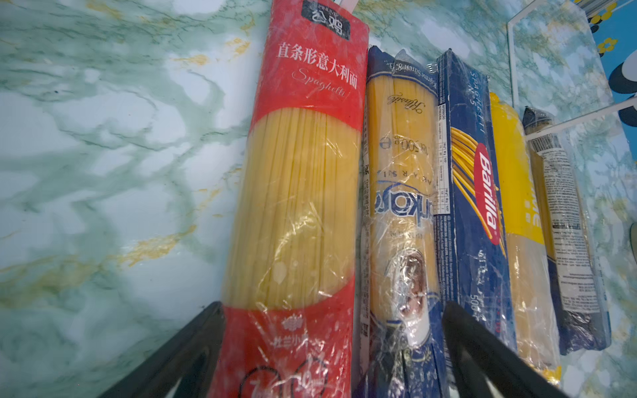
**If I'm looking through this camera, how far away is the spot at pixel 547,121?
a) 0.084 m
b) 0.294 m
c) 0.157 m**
b

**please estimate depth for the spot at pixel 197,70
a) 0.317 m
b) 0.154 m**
b

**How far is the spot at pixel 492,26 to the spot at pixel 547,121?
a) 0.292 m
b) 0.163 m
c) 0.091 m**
b

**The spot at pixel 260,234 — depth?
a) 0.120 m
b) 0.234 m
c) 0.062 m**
a

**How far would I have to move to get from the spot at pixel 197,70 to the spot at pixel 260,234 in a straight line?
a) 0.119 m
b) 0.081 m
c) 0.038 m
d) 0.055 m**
a

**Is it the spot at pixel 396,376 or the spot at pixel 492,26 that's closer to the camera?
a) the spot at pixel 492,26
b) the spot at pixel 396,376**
b

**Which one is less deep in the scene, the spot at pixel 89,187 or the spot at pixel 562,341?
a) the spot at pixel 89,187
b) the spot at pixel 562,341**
a

